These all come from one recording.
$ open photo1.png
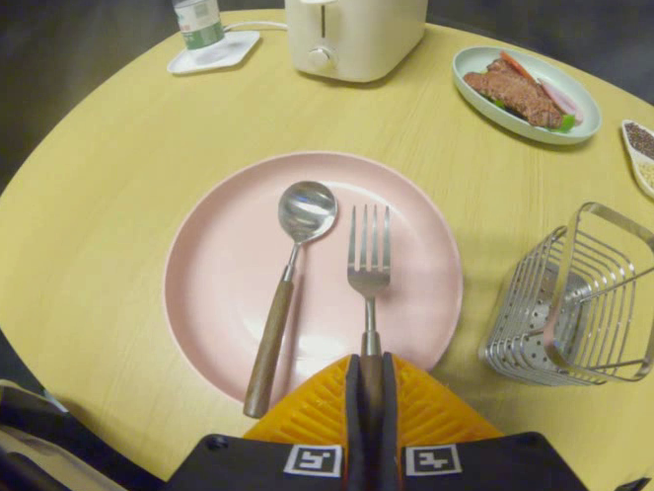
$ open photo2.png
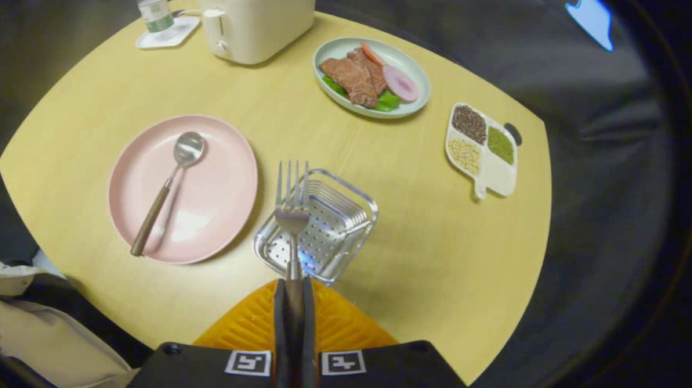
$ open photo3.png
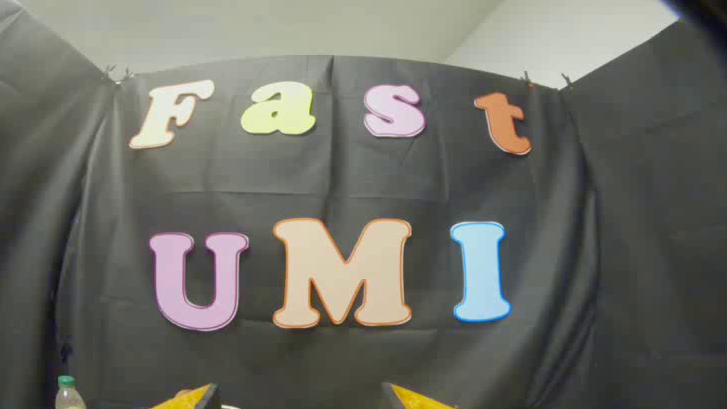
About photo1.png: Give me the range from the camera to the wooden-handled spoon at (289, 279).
21.7 cm
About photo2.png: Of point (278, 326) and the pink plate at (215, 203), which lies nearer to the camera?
point (278, 326)
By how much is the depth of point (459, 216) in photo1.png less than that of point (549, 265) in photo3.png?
52.7 cm
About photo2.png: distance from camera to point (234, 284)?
26.3 cm
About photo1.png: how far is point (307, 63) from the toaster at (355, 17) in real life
9.6 cm
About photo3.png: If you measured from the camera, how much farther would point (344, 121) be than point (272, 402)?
29.7 cm
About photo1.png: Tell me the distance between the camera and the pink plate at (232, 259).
24.4 cm
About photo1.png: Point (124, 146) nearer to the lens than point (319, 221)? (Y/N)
N
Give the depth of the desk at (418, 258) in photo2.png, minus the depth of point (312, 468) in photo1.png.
25.7 cm
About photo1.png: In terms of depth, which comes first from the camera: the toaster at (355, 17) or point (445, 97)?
the toaster at (355, 17)
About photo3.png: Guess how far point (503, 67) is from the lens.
150.6 cm
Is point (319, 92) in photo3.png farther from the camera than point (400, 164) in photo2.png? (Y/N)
Y
